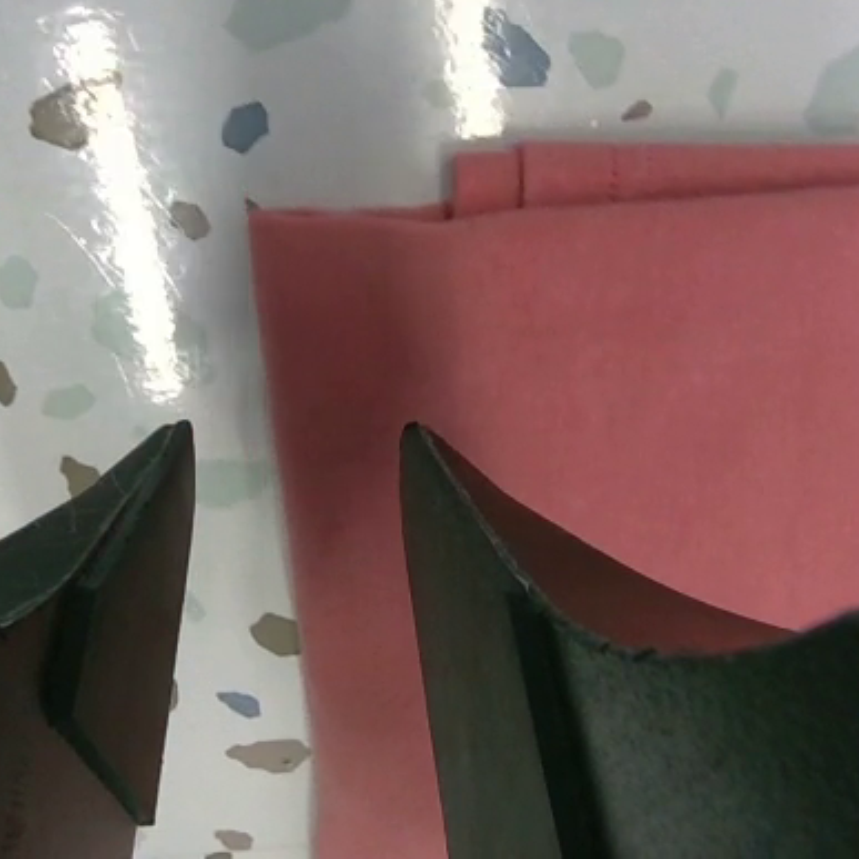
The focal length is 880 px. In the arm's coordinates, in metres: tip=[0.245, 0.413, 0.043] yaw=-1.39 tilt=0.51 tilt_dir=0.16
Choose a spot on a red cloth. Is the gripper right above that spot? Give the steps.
Red cloth: pixel (711, 354)
Where the gripper would land: (293, 406)
Gap right in the image ~ 0.074 m
Gap up in the image ~ 0.013 m
Image right, in the arm's axes = (cos(yaw), sin(yaw)) = (cos(-1.39), sin(-1.39)) = (0.180, -0.984)
Image up, in the arm's axes = (-sin(yaw), cos(yaw)) = (0.984, 0.180)
Move = gap right * image right + gap up * image up = 0.074 * (0.180, -0.984) + 0.013 * (0.984, 0.180) = (0.026, -0.070) m
Goal = tip + move = (0.245, 0.413) + (0.026, -0.070) = (0.271, 0.343) m
Length of the move = sqrt(0.026**2 + (-0.070)**2) = 0.075 m
Lined up (within 0.02 m)? 0.075 >= 0.02, so no
